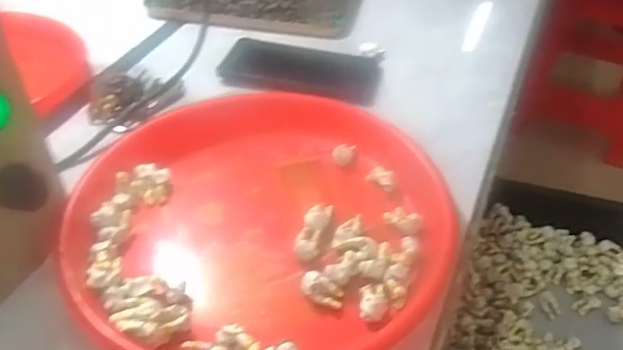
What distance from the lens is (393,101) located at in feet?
2.048

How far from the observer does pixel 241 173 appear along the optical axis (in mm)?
532

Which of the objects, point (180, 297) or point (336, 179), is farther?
point (336, 179)

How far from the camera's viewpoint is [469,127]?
1.961 ft

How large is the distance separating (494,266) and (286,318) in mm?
391

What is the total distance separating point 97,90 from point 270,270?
0.291m

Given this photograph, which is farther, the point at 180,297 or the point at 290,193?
the point at 290,193

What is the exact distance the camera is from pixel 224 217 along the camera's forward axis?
1.625 ft

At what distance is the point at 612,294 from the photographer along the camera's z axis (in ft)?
2.333

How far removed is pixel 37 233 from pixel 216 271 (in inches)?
5.16

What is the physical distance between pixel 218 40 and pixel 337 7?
16.7 cm

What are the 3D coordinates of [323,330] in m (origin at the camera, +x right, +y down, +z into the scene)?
(0.009, 0.109, 0.409)

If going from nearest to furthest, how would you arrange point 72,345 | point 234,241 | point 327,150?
point 72,345
point 234,241
point 327,150

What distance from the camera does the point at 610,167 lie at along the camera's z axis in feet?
6.135

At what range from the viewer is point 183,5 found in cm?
74.2

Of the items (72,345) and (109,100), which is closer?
(72,345)

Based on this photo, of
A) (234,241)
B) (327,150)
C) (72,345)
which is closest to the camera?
(72,345)

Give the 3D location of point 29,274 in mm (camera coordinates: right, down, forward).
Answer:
(-204, 72, 434)

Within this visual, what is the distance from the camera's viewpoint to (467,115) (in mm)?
624

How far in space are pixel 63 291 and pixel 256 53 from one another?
1.155 ft

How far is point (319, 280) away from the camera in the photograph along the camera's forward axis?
42.1cm

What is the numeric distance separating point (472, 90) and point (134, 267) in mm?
433

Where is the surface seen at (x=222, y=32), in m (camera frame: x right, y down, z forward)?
(-0.105, -0.170, 0.702)
